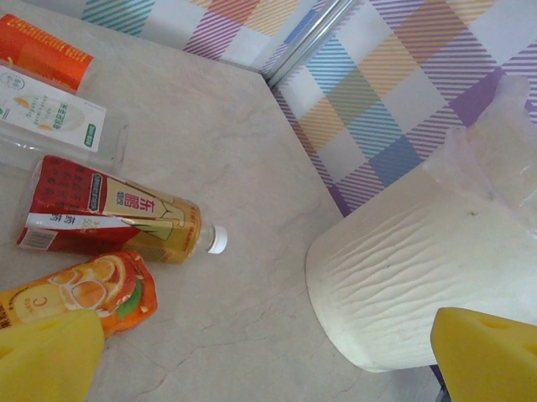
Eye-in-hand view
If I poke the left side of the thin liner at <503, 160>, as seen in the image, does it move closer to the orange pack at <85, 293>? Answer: no
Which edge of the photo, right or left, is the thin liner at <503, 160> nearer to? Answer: right
